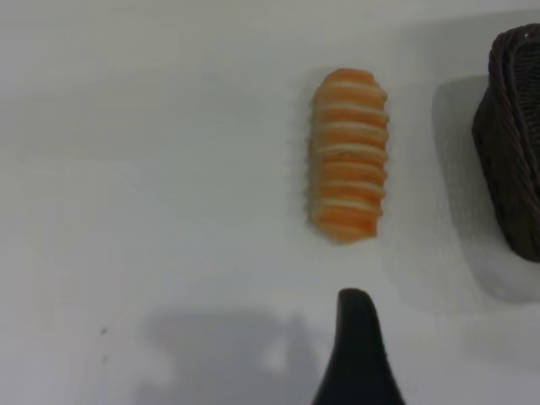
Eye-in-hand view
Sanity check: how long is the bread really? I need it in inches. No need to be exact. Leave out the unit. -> 6
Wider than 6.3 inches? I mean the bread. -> Nope
